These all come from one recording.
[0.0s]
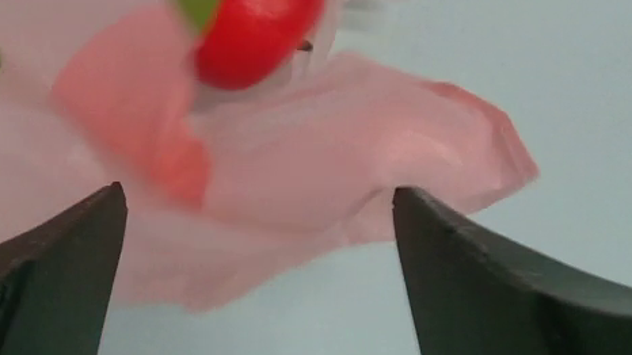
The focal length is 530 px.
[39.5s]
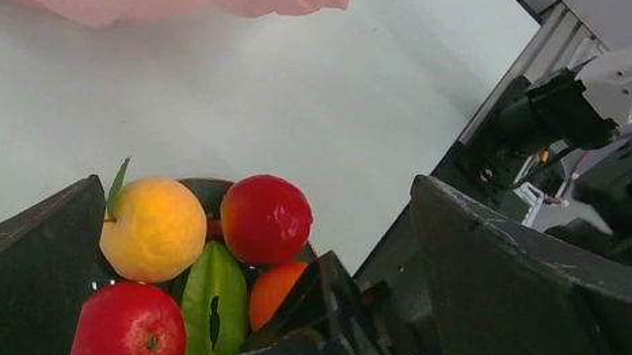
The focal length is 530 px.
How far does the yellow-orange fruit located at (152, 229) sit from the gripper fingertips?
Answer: 9.6in
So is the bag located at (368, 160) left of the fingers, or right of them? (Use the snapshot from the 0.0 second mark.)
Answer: right
